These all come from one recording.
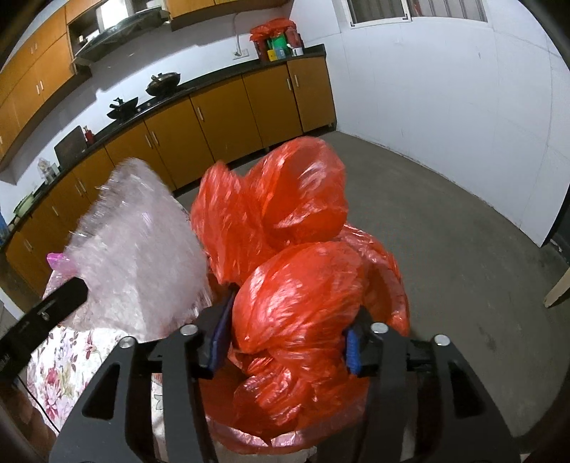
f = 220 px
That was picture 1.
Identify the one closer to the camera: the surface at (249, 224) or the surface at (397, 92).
surface at (249, 224)
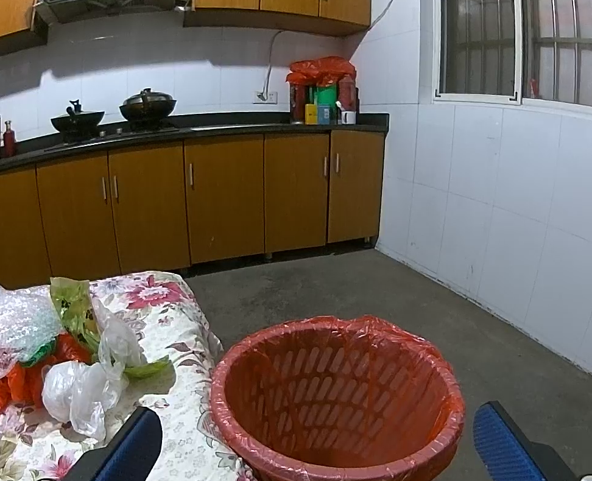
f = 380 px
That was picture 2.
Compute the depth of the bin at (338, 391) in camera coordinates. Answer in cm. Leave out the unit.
52.4
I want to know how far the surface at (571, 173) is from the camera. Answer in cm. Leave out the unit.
112.6
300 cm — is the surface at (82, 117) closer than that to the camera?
Yes.
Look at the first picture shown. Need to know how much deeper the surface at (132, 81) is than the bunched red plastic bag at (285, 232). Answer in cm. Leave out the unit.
119.2
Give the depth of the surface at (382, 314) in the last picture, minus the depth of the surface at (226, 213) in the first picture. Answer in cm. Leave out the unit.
146.1
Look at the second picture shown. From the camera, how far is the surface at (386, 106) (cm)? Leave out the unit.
214.0
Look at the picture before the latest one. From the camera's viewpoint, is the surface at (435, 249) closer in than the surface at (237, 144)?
Yes.
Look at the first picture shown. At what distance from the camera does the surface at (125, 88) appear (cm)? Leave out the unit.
129.6
